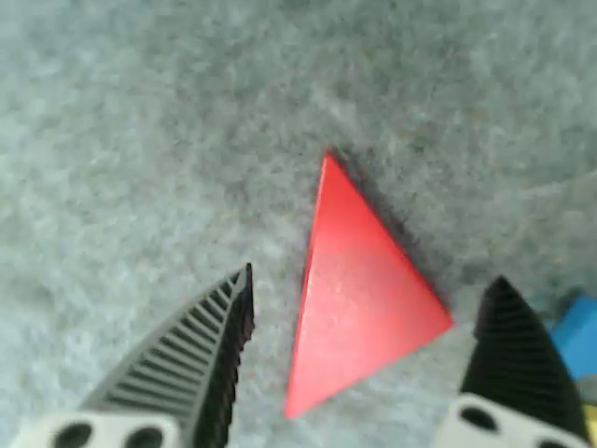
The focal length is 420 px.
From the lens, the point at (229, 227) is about 14.6 centimeters away.
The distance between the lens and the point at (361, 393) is 15.8 centimeters.
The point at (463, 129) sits 13.4 centimeters from the camera.
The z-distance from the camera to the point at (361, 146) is 13.7 centimeters.
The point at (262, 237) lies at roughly 14.6 centimeters from the camera.
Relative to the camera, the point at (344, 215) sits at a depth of 13.4 centimeters.
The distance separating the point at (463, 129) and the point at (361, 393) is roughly 10.0 centimeters.
